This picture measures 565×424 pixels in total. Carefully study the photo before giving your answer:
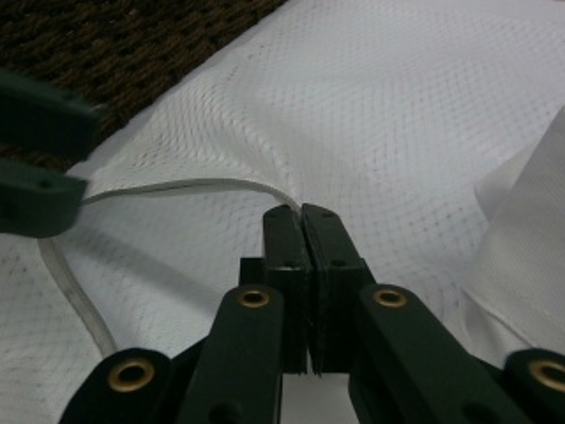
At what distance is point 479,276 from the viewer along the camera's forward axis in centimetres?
14.3

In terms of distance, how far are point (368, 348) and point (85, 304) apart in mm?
144

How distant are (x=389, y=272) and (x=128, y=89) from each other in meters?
0.192

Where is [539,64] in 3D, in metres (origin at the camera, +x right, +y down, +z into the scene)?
(0.165, -0.095, 0.253)

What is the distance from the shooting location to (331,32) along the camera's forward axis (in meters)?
0.300

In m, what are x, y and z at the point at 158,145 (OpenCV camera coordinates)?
(-0.075, -0.040, 0.226)

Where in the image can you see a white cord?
(182, 188)

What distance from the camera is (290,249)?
0.086 metres

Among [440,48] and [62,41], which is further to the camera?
[440,48]

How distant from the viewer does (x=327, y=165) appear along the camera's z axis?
0.685ft

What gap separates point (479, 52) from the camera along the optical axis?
267 mm

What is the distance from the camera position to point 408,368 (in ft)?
0.178

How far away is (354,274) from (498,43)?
270 millimetres

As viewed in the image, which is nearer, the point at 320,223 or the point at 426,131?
the point at 320,223

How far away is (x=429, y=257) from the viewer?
0.562 ft

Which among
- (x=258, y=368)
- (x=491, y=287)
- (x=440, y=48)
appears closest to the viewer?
(x=258, y=368)

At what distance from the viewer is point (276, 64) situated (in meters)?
0.277

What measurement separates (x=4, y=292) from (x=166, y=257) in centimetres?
7.4
